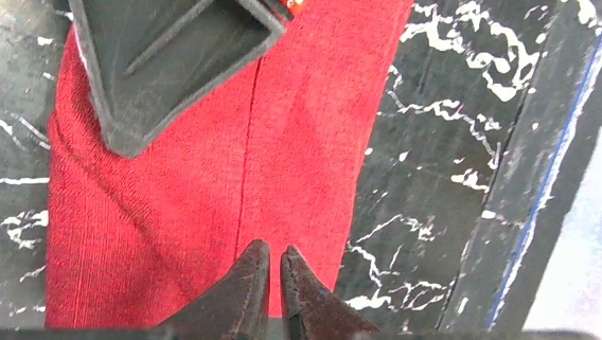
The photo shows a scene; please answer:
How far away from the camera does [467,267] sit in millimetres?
354

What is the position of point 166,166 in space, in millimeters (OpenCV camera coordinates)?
(-57, -1, 191)

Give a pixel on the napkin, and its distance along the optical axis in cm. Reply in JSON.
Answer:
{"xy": [158, 203], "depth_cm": 18.8}

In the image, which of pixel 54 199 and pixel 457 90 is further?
pixel 457 90

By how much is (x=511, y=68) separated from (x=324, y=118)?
0.17 m

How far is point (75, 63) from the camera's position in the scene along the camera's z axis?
16.4 cm

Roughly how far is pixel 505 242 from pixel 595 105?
0.14 metres

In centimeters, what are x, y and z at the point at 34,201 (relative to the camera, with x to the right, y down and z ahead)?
(-10.6, 1.3, 17.6)

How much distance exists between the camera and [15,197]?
0.563 feet

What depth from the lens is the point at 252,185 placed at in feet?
0.70

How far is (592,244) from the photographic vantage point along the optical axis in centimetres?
46.7

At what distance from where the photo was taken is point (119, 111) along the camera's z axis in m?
0.15

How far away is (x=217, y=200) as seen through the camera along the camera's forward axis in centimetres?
20.6

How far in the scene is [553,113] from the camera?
14.38 inches

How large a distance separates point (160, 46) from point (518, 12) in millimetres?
261

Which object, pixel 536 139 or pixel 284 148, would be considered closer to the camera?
pixel 284 148

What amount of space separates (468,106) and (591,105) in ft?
0.52

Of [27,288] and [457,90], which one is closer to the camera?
[27,288]
